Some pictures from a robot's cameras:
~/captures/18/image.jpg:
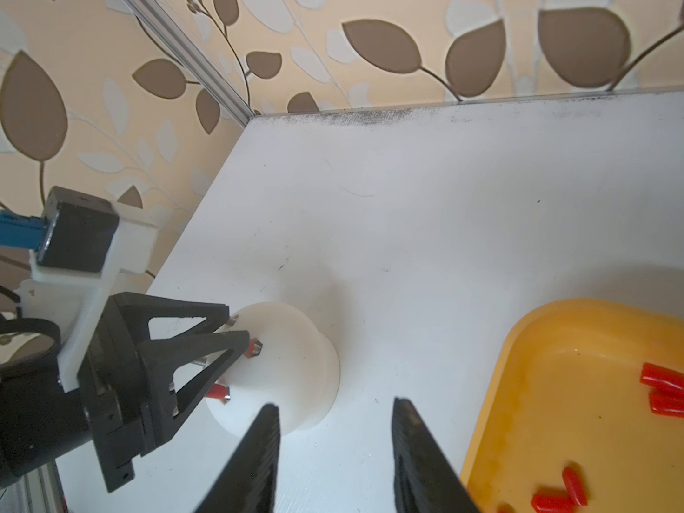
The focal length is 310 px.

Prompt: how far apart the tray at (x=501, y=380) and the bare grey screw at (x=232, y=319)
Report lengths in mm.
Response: ~221 millimetres

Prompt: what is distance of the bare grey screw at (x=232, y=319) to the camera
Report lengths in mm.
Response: ~287 millimetres

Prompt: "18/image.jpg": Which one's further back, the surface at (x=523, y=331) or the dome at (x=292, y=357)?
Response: the dome at (x=292, y=357)

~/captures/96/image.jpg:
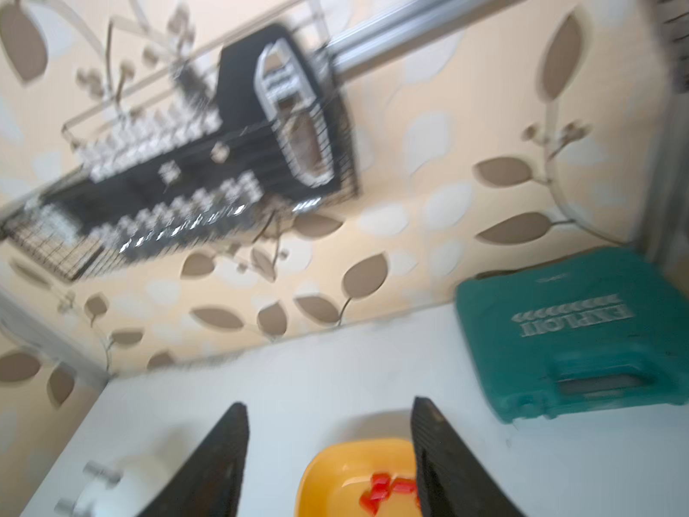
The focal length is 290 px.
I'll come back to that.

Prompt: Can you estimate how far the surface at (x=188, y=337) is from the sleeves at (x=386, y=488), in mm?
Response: ~486 millimetres

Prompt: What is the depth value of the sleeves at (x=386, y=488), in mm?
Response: ~359 millimetres

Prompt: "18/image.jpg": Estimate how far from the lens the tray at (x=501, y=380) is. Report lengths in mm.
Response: ~226 millimetres

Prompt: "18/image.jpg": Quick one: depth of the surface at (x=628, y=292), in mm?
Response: ~253 millimetres

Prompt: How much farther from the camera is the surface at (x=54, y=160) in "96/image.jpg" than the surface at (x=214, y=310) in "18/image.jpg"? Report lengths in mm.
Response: 121 millimetres

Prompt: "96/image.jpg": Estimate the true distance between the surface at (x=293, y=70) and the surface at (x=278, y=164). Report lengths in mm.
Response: ~85 millimetres

